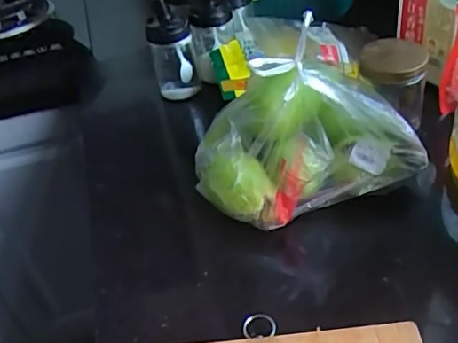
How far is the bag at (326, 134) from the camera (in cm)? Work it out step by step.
Edge pixels: (224, 214), (370, 85)
Real size: about 20.6 cm
Size in the image = sqrt((370 - 224)^2 + (214 - 85)^2) = 195 px
Focal length: about 540 px
Depth = focal length * real size / size in the image = 540 * 20.6 / 195 = 57.0 cm
